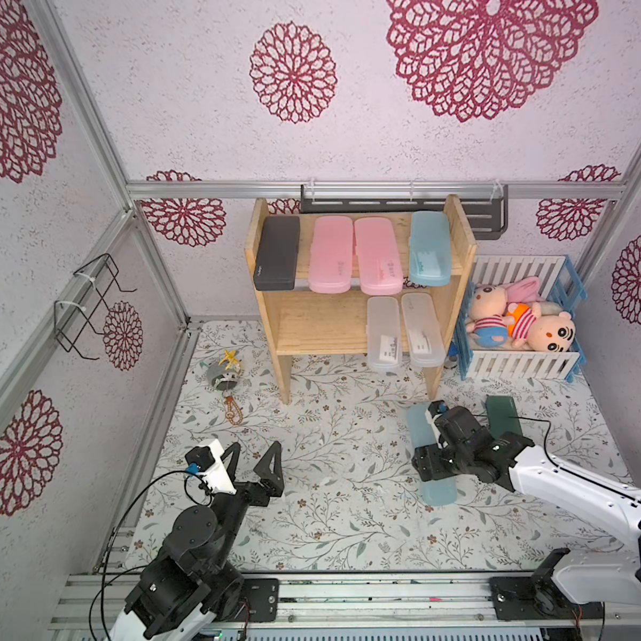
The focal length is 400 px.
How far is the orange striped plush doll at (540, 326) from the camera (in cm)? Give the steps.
Real span ≈ 13.6 cm
Edge pixels: (540, 302), (540, 351)
Apparent span = 351 − 302 = 49 px
Depth = focal length × real span ÷ apparent span = 400 × 13.6 ÷ 49 = 111.0 cm
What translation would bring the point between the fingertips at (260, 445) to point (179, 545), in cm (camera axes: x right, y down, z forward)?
-5.7, 8.3, -20.5
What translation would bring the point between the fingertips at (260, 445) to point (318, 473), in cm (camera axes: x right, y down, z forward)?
8.7, 11.0, 20.3
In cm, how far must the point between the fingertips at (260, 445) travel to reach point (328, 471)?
25.8
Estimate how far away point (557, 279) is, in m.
1.156
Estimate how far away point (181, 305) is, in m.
1.235
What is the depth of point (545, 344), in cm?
102.1
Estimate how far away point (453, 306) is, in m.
0.790
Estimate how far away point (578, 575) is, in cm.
59.6
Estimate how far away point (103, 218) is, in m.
0.903
